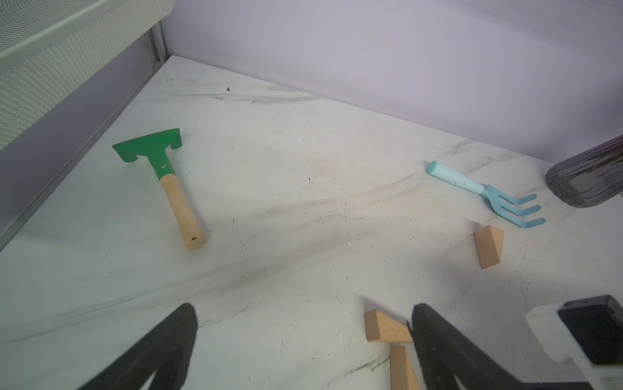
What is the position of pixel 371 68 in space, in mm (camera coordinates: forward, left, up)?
(451, -133, 239)

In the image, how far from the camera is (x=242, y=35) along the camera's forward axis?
426mm

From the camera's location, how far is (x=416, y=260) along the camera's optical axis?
1.028ft

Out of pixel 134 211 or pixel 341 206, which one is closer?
pixel 134 211

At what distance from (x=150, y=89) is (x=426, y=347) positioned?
18.98 inches

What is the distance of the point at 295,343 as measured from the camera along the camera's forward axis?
226 mm

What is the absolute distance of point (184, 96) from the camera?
384 mm

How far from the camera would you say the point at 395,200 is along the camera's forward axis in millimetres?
365

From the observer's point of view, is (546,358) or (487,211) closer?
(546,358)

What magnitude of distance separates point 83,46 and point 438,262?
44.1 cm

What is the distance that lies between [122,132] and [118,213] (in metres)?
0.129

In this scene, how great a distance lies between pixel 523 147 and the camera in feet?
1.811

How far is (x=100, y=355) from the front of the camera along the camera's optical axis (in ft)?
0.620

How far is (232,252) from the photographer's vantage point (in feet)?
0.855

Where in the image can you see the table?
(303,202)

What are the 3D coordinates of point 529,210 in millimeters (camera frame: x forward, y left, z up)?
(414, -423, -32)

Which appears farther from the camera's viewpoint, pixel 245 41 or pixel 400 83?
pixel 400 83

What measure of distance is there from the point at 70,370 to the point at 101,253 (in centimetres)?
9.4
